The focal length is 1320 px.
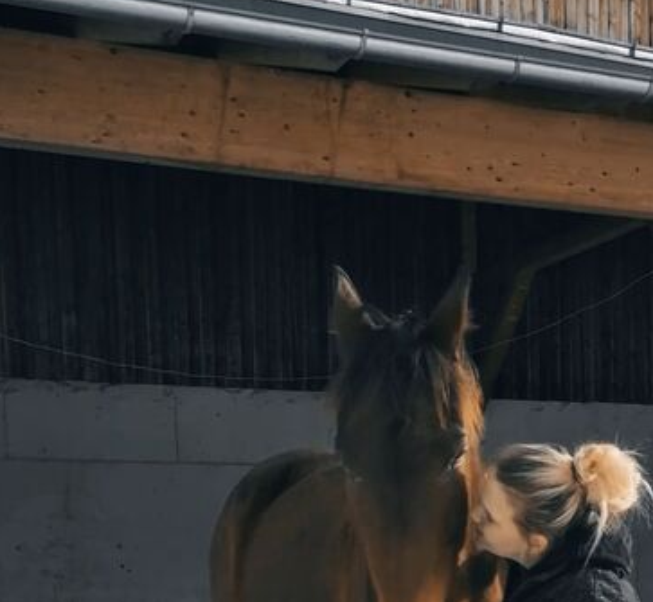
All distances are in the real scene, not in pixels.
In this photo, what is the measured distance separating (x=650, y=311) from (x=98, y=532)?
13.8ft

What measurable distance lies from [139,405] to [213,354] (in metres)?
0.56

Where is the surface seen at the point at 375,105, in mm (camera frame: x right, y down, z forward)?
(205, -830, 5559)

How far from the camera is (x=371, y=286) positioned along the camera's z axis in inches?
341

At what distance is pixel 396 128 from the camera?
18.4 ft

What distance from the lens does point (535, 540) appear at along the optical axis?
2.75 metres

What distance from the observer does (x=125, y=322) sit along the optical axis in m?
7.91

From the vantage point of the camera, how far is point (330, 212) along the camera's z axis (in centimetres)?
851

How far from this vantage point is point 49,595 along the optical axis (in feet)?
25.4

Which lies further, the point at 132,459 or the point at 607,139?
the point at 132,459

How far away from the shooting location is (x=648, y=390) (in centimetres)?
947

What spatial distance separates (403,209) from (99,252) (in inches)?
81.9

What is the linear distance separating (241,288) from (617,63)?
11.2 ft

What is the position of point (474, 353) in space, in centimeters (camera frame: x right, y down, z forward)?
(96, 34, 866)

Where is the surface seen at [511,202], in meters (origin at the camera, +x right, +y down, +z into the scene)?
(0.84, -0.45, 5.96)

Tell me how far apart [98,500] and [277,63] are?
3620 mm

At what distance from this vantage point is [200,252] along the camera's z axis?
813cm

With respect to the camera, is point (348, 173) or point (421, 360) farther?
point (348, 173)

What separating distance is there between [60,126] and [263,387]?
3584mm

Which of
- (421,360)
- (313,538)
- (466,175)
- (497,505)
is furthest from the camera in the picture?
(466,175)

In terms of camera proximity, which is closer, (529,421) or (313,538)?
(313,538)

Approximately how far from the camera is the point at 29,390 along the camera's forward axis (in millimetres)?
7642

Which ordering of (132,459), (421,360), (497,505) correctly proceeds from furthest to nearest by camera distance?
(132,459), (421,360), (497,505)
